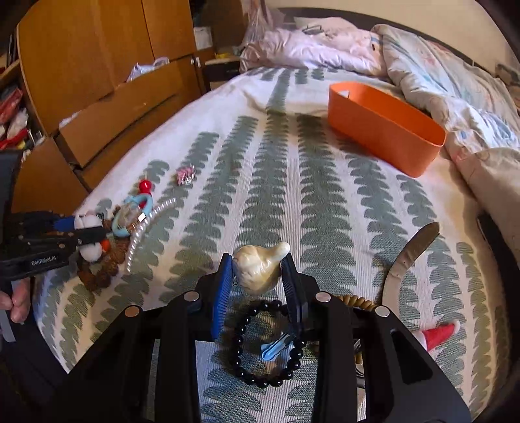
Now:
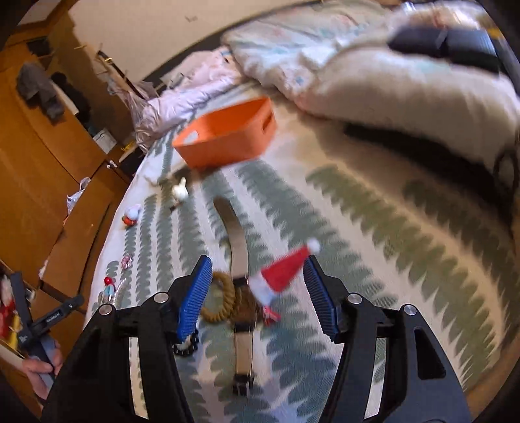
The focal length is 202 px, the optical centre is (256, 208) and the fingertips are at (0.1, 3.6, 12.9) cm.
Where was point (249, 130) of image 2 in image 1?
[430, 149]
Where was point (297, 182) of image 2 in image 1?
[450, 243]
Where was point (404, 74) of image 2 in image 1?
out of view
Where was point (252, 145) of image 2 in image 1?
[417, 163]
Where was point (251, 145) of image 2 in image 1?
[417, 163]
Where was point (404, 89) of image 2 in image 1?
out of view
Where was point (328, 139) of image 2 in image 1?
[468, 213]
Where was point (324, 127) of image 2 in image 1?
[469, 200]
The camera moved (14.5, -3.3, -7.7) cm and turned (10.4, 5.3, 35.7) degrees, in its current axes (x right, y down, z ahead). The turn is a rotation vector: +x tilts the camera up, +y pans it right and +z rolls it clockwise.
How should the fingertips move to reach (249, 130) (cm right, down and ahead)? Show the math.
In image 1: (430, 149)
Lens distortion: too large to triangulate
Estimated depth ≈ 29.4 cm
Right of the camera ≈ -1.1 cm
Down from the camera ≈ -12.0 cm
From the fingertips = (right, down, depth) - fingertips = (-1.1, -12.0, 29.4) - (0.1, 3.6, 12.9) = (-1.2, -15.6, 16.5) cm
Is that point where the fingertips would close? no
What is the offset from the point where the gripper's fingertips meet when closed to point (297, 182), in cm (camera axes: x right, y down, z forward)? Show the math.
In image 1: (450, 243)
Lens distortion: too large to triangulate
Estimated depth ≈ 24.5 cm
Right of the camera = (x - centre x) * depth / focal length = (297 - 256) * 24.5 / 202 = 5.0 cm
Down from the camera = (y - centre y) * depth / focal length = (182 - 208) * 24.5 / 202 = -3.2 cm
From the fingertips = (right, down, depth) - fingertips = (5.0, -3.2, 24.5) - (0.1, 3.6, 12.9) = (4.9, -6.8, 11.6) cm
Is that point where the fingertips would close? no
